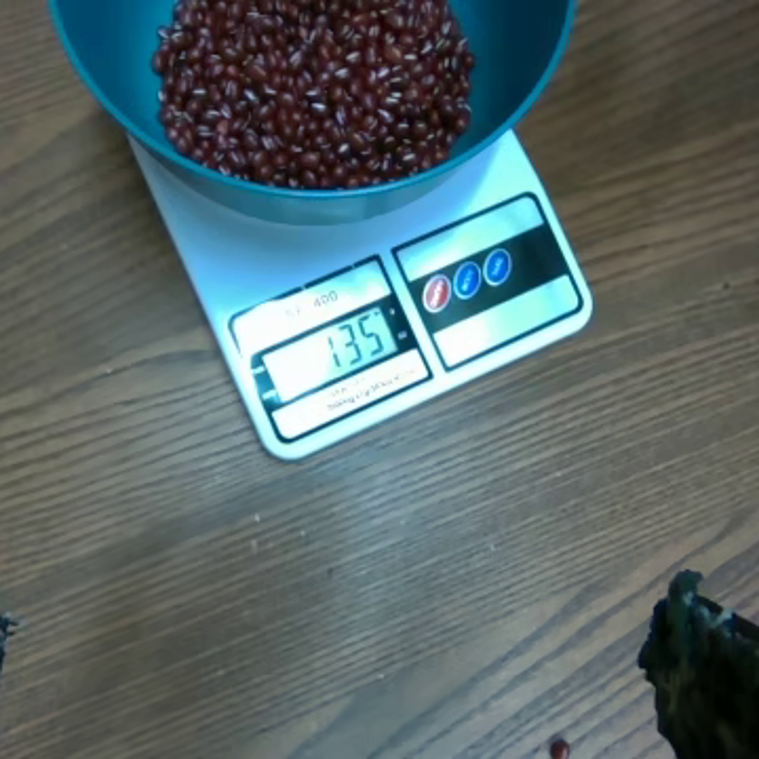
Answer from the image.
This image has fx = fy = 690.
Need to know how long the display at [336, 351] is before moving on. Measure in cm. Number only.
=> 5.1
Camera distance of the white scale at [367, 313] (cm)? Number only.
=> 28.0
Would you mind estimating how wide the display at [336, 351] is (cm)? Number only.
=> 2.1
